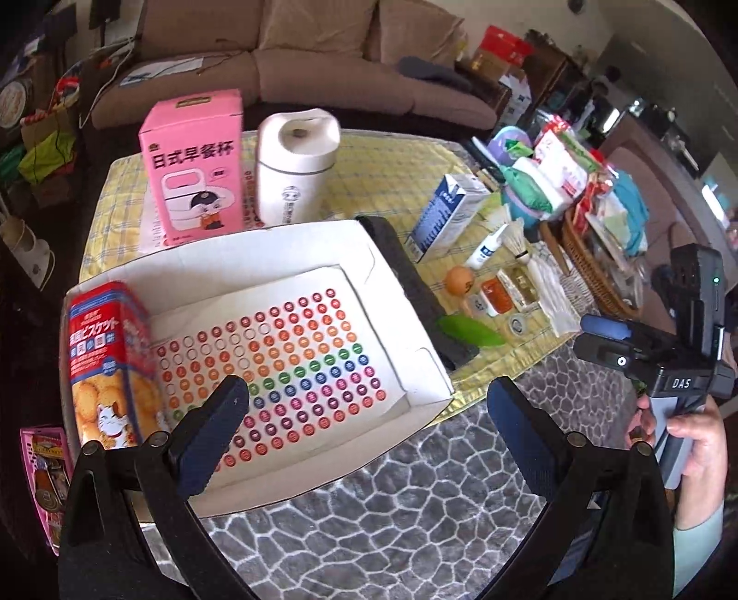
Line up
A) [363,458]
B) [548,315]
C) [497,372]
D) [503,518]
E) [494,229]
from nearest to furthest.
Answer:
[363,458] < [503,518] < [497,372] < [548,315] < [494,229]

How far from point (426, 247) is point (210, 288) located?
265 millimetres

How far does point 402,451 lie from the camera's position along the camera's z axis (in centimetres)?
24.7

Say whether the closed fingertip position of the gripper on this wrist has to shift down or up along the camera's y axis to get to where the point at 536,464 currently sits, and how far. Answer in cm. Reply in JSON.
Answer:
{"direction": "down", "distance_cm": 1.7}

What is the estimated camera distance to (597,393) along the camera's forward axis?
14.59 inches

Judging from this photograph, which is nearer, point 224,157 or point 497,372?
point 224,157

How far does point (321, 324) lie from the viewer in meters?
0.283

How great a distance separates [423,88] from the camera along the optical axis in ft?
3.343

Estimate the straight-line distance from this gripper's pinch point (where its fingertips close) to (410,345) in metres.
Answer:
0.122

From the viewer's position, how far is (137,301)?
0.669ft

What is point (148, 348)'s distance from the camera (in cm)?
19.8

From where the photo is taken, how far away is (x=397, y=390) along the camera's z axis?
0.272 meters

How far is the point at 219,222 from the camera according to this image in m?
0.287

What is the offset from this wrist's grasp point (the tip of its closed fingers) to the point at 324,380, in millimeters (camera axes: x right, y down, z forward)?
(-40, 42, 125)

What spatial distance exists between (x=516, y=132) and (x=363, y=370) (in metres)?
0.794

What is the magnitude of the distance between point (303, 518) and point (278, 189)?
32.3 centimetres

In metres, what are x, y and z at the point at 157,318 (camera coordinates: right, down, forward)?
(-0.210, 0.021, 0.228)

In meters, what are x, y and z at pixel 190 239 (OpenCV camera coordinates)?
(-0.209, -0.069, 0.286)

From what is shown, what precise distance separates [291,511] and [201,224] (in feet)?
1.006

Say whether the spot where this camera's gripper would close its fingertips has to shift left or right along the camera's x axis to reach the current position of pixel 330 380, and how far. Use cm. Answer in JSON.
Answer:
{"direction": "left", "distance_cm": 3.5}

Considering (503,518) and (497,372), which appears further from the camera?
(497,372)

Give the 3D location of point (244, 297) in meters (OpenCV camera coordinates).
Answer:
(-0.125, 0.000, 0.271)

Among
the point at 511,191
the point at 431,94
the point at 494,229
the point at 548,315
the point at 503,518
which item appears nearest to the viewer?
the point at 503,518

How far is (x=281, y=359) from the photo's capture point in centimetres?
25.4

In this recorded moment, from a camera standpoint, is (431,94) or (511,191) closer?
(511,191)

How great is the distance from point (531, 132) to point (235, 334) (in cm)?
95.7

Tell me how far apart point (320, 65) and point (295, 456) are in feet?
3.941
